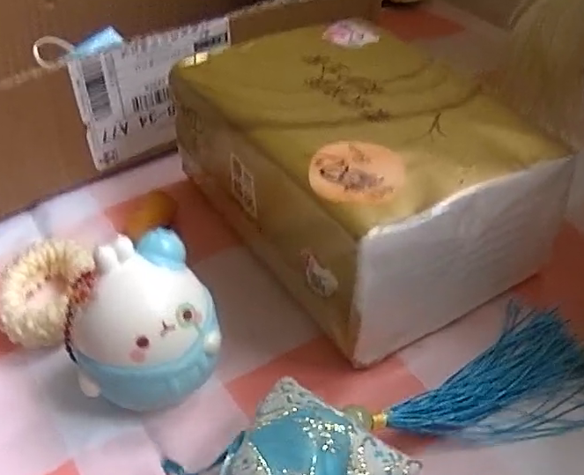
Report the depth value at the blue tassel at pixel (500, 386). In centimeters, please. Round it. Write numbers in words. Twenty-one centimetres
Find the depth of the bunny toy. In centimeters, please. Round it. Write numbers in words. Eighteen centimetres
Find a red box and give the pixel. Not in frame
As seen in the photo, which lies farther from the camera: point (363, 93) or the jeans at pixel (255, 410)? Not in this picture
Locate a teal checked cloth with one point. Teal checked cloth not visible
